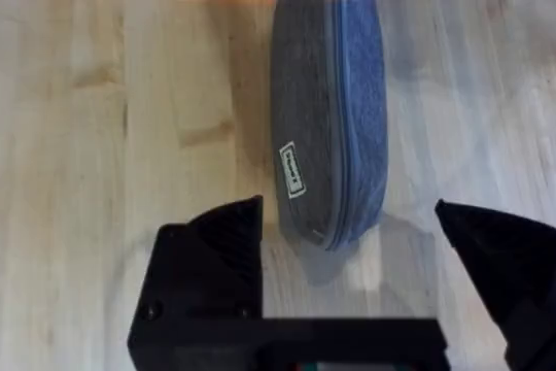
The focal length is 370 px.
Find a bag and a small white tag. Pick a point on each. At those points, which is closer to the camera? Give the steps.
Bag: pixel (327, 108), depth ≈ 21.9 cm
Small white tag: pixel (286, 153), depth ≈ 26.3 cm
Compare the depths: 21.9 < 26.3
Closer: bag
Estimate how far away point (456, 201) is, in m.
0.30
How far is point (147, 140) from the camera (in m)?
0.31
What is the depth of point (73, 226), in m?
0.30
